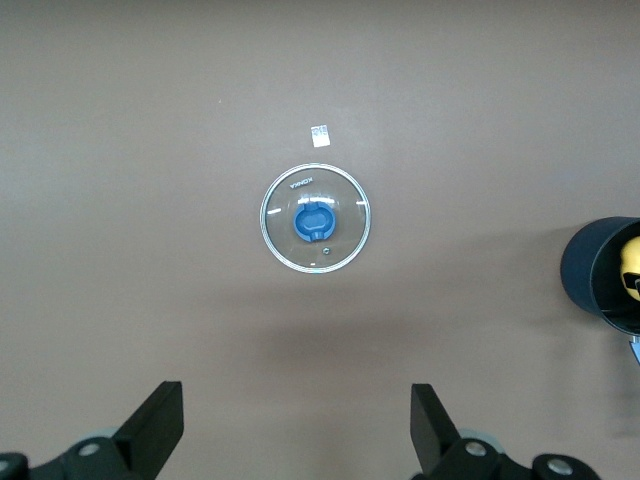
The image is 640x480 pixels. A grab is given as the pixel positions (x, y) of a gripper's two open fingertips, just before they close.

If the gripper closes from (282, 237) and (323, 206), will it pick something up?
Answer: No

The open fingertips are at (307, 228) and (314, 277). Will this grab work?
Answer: No

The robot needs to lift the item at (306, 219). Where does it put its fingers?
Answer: [[296, 203], [334, 238]]

